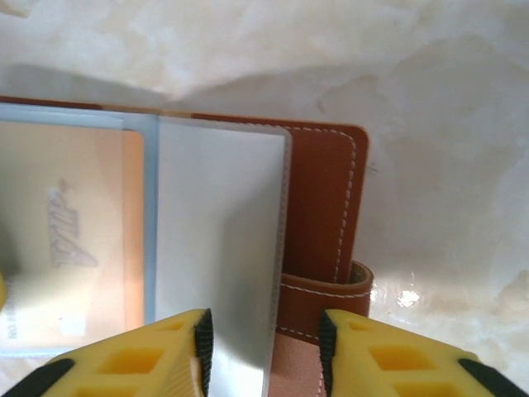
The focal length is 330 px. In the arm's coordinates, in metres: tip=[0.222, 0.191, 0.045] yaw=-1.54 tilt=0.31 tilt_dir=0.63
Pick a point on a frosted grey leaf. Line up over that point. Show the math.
Frosted grey leaf: at (218, 240)
Going straight down, the gripper lands at: (266, 324)
Gap right in the picture ≈ -0.014 m
Gap up in the picture ≈ 0.023 m
Picture right, in the arm's axes = (cos(yaw), sin(yaw)) = (cos(-1.54), sin(-1.54)) = (0.031, -1.000)
Picture up, in the arm's axes = (-sin(yaw), cos(yaw)) = (1.000, 0.031)
Move = gap right × picture right + gap up × picture up = -0.014 × (0.031, -1.000) + 0.023 × (1.000, 0.031) = (0.023, 0.015) m
New position = tip + move = (0.222, 0.191) + (0.023, 0.015) = (0.245, 0.206) m
Distance to move = √(0.023² + 0.015²) = 0.027 m
Lined up before moving (within 0.02 m)? 0.027 ≥ 0.02, so no
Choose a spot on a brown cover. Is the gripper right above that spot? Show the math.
Brown cover: at (323, 208)
Going straight down, the gripper lands at: (266, 324)
Gap right in the picture ≈ 0.015 m
Gap up in the picture ≈ 0.033 m
Picture right, in the arm's axes = (cos(yaw), sin(yaw)) = (cos(-1.54), sin(-1.54)) = (0.031, -1.000)
Picture up, in the arm's axes = (-sin(yaw), cos(yaw)) = (1.000, 0.031)
Move = gap right × picture right + gap up × picture up = 0.015 × (0.031, -1.000) + 0.033 × (1.000, 0.031) = (0.033, -0.014) m
New position = tip + move = (0.222, 0.191) + (0.033, -0.014) = (0.255, 0.177) m
Distance to move = √(0.033² + (-0.014)²) = 0.036 m
Lined up (within 0.02 m)? 0.036 ≥ 0.02, so no
